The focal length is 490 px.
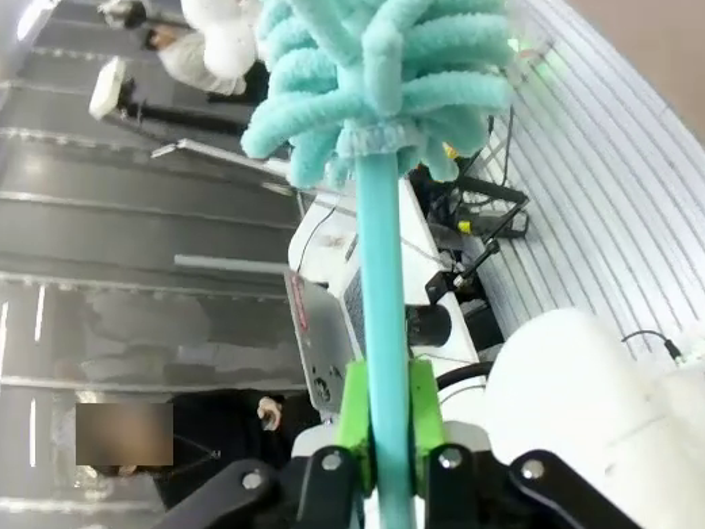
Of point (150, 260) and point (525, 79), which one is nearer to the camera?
point (525, 79)

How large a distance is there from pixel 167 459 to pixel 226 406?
0.29 metres

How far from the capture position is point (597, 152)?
0.71 metres

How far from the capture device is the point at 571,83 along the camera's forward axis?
2.489ft

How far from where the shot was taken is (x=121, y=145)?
3.23 metres

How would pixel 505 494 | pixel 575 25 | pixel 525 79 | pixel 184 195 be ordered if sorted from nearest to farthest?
pixel 505 494 → pixel 575 25 → pixel 525 79 → pixel 184 195

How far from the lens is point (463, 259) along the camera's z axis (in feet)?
3.06

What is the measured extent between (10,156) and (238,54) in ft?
9.40

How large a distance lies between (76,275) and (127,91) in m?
2.57

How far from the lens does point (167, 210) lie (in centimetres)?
312.1

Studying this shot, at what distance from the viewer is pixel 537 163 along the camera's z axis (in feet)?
2.72

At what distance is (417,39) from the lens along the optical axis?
0.10m

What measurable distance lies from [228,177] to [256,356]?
1.41 meters

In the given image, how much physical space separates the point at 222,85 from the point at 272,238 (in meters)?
1.13

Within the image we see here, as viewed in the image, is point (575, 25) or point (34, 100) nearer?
point (575, 25)

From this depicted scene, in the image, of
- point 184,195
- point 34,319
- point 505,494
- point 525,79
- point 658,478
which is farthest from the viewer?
point 184,195

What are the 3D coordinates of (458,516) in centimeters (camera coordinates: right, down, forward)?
(2.0, 4.8, 8.3)

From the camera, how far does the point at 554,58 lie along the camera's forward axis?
795 millimetres

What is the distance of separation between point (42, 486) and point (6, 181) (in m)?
1.97

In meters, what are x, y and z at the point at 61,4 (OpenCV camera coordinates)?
(-2.970, -2.628, 3.819)

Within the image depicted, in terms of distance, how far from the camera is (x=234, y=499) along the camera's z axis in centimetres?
9.0

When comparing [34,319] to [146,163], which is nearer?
[34,319]

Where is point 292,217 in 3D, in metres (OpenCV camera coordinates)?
(-0.441, -0.350, 3.571)
